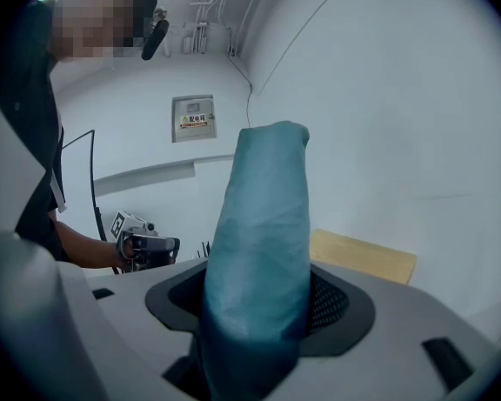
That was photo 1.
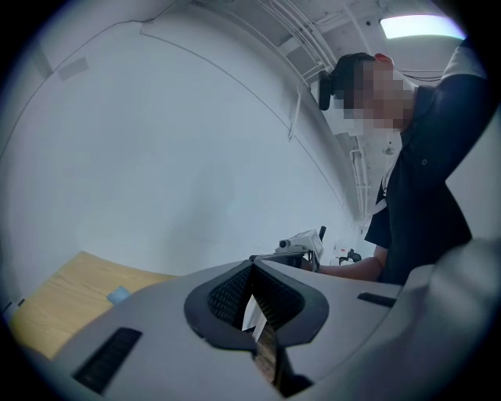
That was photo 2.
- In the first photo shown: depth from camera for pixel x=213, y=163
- 52.9 inches
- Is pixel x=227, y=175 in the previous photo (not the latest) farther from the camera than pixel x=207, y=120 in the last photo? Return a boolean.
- true
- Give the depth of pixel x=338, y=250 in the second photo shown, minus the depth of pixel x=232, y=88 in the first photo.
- 47.0 inches
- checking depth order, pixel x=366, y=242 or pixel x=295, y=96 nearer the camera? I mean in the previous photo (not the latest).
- pixel x=366, y=242
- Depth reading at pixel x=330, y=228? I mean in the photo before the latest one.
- 29.3 inches
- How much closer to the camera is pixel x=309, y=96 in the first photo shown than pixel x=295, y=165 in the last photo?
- 19.2 inches
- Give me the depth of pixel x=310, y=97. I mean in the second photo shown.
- 54.1 inches
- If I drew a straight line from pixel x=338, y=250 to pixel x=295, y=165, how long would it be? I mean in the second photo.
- 108.9 inches
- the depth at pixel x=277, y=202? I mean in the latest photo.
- 38.5 inches
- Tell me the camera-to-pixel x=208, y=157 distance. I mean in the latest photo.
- 24.8 inches
